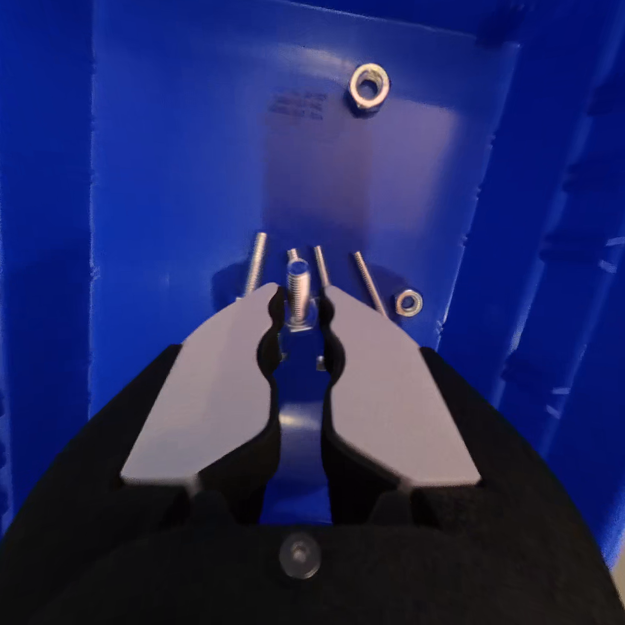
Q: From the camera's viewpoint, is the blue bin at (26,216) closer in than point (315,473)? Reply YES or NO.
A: YES
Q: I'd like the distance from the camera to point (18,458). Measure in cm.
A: 14.2
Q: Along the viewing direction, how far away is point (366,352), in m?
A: 0.092
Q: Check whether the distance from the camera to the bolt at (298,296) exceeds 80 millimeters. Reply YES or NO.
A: YES
